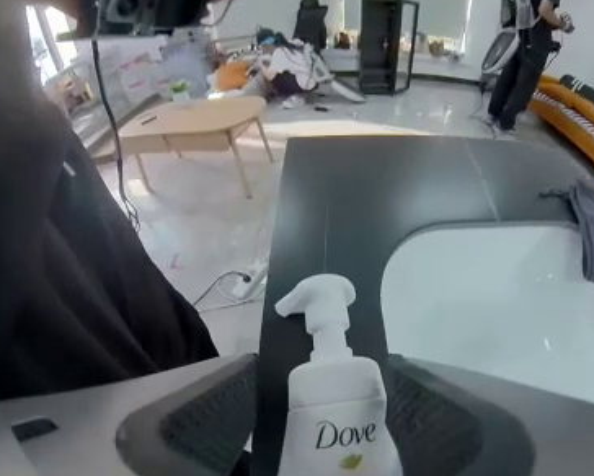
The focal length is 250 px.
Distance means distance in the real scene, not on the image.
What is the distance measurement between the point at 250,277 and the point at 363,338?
0.94m

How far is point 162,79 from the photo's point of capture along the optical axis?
8.222 feet

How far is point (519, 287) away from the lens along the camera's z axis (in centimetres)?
17.6

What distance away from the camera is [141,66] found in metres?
2.38

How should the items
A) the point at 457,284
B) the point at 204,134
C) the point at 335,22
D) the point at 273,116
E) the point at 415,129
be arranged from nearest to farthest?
the point at 457,284
the point at 204,134
the point at 415,129
the point at 273,116
the point at 335,22

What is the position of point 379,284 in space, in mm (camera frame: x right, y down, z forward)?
(61, 35, 174)

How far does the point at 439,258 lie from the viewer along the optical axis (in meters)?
0.19

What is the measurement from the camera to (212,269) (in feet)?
3.71

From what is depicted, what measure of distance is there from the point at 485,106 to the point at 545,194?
10.407 ft

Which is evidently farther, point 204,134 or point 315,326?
point 204,134

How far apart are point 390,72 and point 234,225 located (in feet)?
7.67

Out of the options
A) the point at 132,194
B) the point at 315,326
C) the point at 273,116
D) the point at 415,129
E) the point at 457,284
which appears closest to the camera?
the point at 315,326

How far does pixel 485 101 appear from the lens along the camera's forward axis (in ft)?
7.61

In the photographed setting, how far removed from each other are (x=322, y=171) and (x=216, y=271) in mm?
968

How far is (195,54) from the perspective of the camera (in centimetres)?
232.4

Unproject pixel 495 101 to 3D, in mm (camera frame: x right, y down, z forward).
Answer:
(2013, -1420, 1860)

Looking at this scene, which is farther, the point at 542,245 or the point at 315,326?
the point at 542,245

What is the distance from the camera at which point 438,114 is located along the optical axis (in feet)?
6.70

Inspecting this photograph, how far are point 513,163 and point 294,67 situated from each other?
2.34m

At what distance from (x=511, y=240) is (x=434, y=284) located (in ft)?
0.35

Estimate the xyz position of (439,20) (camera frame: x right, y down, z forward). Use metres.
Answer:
(1.733, -2.779, 2.166)

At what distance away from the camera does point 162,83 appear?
2541 millimetres

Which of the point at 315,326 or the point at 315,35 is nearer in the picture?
the point at 315,326
